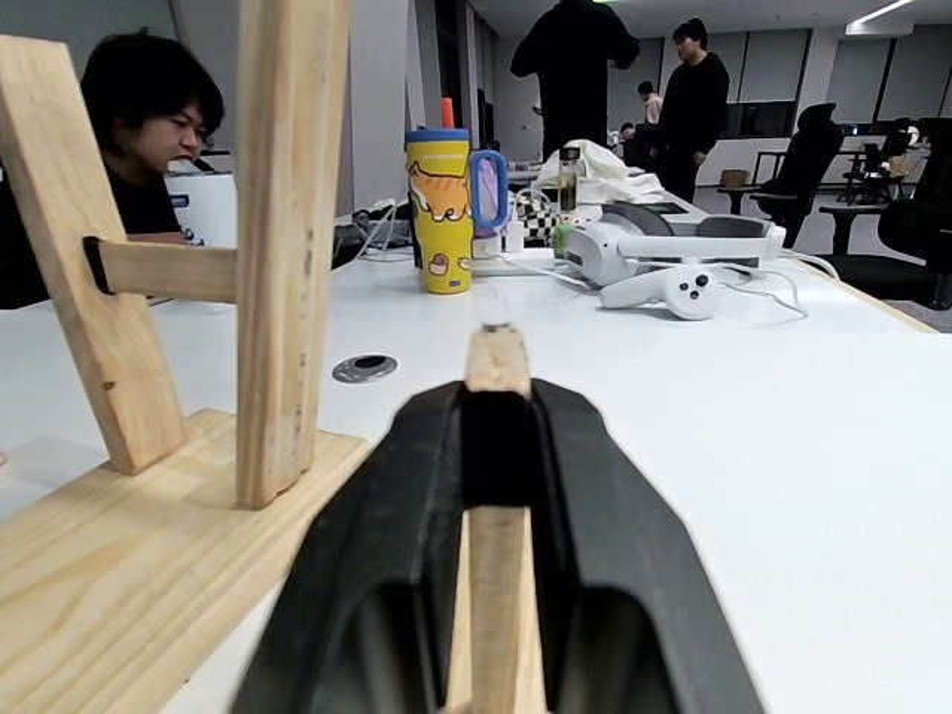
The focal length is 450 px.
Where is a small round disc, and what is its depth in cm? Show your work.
Position in the image: (363, 369)
Endpoints: (332, 373), (396, 365)
Apparent size = √((396 − 332)² + (373 − 365)²) = 64 px
Physical size ≈ 5.2 cm
Depth = focal length × physical size ÷ apparent size = 450 × 5.2 ÷ 64 = 36.6 cm
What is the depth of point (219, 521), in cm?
20.2
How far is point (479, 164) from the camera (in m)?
0.62
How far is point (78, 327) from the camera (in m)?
0.22
